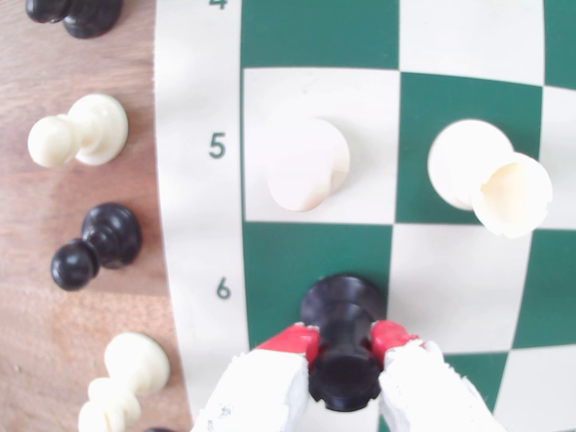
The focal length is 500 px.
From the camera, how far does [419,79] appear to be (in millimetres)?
110

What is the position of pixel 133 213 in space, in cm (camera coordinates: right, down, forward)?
(-4.2, -0.1, 12.8)

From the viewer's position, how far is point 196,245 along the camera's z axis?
0.13 meters

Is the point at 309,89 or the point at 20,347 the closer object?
the point at 309,89

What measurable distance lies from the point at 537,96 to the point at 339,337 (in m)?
0.08

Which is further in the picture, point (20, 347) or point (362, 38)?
point (20, 347)

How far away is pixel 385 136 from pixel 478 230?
34mm

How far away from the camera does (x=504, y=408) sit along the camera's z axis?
13.3cm

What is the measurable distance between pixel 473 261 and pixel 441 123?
3.7 centimetres

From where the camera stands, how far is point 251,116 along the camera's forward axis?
0.12 m

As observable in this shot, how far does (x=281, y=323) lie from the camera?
0.430 ft

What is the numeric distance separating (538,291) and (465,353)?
2.7 centimetres

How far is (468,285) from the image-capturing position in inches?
4.83

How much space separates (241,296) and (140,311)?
3.2cm

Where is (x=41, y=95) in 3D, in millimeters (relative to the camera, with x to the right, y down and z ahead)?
(-72, -35, 121)

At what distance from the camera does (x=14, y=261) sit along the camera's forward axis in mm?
137

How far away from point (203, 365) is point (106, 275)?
0.04 meters

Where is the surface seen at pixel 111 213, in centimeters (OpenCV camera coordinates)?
(-4.7, -0.1, 12.3)

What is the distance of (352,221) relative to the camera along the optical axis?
0.398 ft

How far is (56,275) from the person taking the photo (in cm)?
10.2
